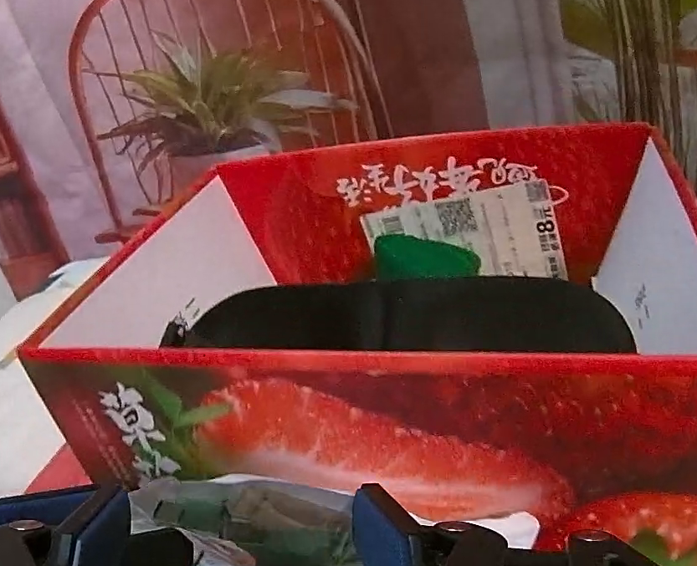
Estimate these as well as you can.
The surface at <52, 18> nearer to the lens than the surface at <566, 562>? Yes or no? No
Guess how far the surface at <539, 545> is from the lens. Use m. 0.225 m
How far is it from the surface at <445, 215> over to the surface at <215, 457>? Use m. 0.228 m
